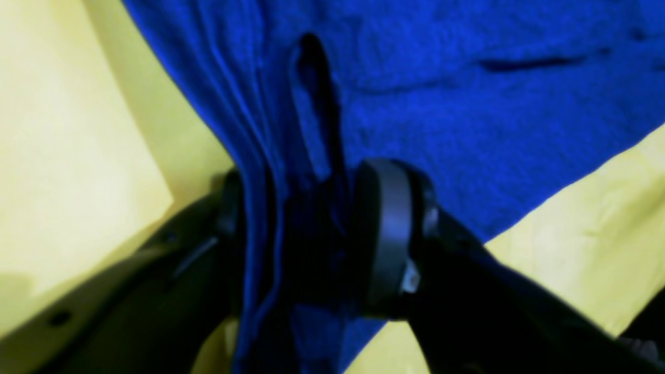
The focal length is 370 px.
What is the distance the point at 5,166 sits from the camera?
0.08m

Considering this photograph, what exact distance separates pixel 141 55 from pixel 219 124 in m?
0.03

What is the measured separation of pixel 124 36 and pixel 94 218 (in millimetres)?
47

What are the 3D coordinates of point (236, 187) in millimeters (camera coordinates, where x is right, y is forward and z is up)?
(-24, 91, 0)

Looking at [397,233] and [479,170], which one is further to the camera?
[479,170]

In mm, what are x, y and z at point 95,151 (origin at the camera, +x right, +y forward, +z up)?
(-60, 93, 9)

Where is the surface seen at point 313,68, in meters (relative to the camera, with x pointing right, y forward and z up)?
(-0.006, 0.115, 0.036)

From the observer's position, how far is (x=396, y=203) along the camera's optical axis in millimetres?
85

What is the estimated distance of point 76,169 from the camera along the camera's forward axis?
9.1 cm

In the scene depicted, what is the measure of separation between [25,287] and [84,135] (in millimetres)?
40

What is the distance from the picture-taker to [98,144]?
0.09m

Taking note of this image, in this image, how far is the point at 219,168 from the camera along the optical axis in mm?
102

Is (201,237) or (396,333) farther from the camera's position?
(396,333)

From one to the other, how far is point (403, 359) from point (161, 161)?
121 millimetres

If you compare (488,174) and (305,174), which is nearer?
(305,174)

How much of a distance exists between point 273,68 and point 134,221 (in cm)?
5.7

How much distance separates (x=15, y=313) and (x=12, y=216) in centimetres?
2.4

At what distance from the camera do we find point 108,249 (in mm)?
96

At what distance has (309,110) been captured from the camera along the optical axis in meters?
0.11

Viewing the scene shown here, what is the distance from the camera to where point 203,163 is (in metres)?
0.10

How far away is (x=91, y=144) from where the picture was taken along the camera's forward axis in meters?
0.09
